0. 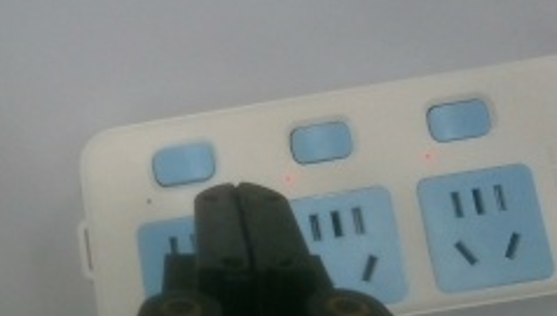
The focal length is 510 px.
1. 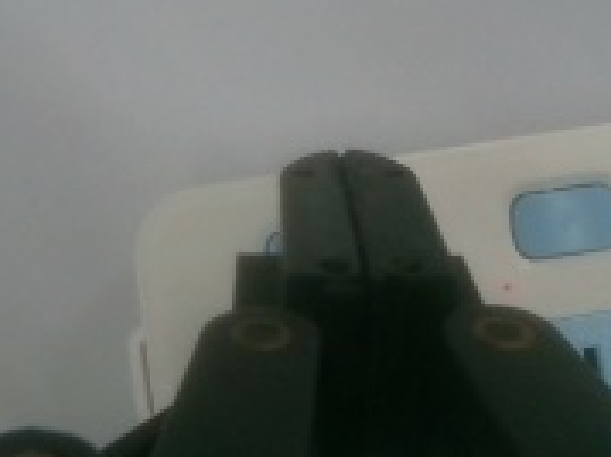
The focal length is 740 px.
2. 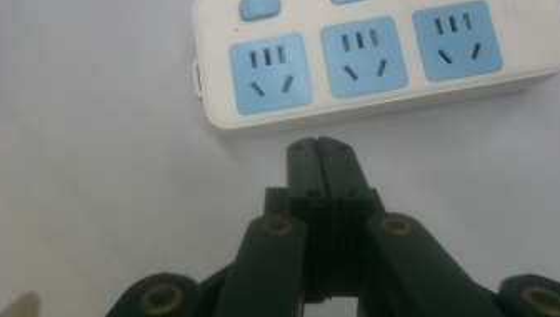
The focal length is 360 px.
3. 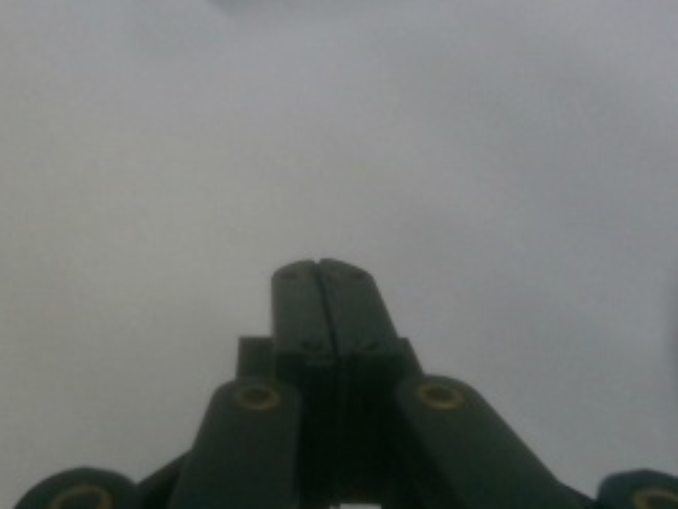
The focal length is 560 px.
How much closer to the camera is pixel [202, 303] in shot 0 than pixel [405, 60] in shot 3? 11.9 cm
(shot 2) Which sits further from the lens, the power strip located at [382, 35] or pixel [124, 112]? Pixel [124, 112]
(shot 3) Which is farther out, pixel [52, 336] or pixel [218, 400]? Pixel [52, 336]
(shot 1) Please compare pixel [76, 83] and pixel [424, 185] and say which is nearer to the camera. Pixel [424, 185]
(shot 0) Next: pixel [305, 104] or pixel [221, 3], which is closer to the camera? Pixel [305, 104]
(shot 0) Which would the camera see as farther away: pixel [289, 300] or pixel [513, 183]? Pixel [513, 183]
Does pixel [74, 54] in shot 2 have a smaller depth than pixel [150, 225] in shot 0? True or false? False
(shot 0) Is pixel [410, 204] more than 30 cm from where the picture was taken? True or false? False
